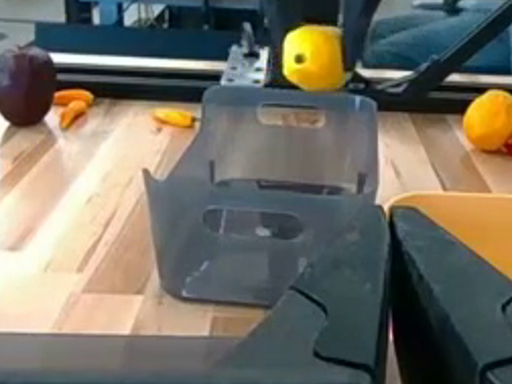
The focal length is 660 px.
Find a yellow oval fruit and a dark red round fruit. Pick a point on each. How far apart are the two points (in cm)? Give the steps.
Yellow oval fruit: pixel (494, 116), depth: about 66.3 cm
Dark red round fruit: pixel (19, 76), depth: about 63.6 cm
Gap across the image: about 46.8 cm
Depth gap = 66.3 - 63.6 = 2.7 cm
Straight-line distance = sqrt(gap across the image^2 + depth gap^2) = sqrt(46.8^2 + 2.7^2) = 46.9 cm
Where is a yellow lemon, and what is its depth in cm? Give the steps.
Pixel: (313, 41)
Opposite edges: (283, 57), (342, 57)
Size in the image = 342 - 283 = 59 px
Actual size: about 4.2 cm
Depth = focal length * actual size / size in the image = 660 * 4.2 / 59 = 47.0 cm
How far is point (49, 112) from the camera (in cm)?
69.4
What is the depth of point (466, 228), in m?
0.352
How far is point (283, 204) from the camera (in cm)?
36.5
